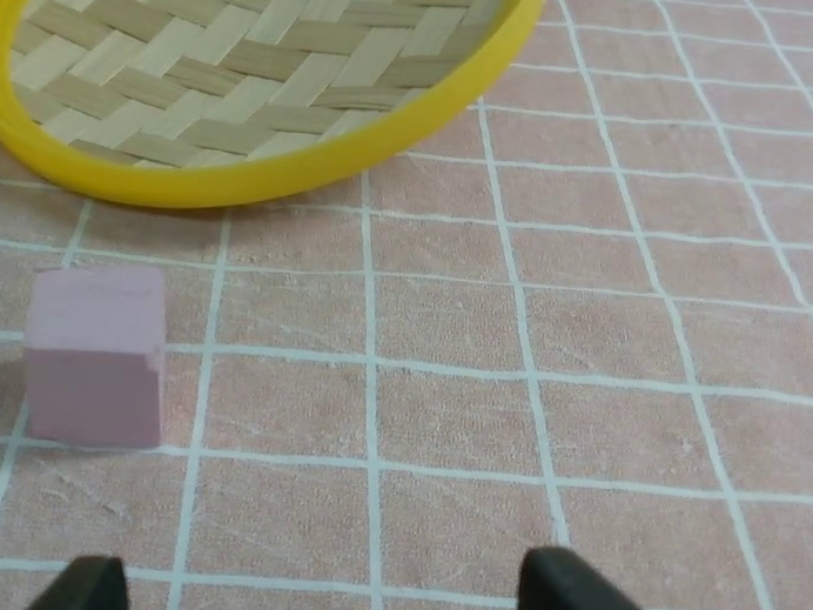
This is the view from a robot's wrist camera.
Q1. For a two-finger grasp, how wide is the pink cube? Round it.
A1. ~3 centimetres.

Q2. How far away does the pink cube sit from the point where this was shot? Round it.
A2. ~27 centimetres.

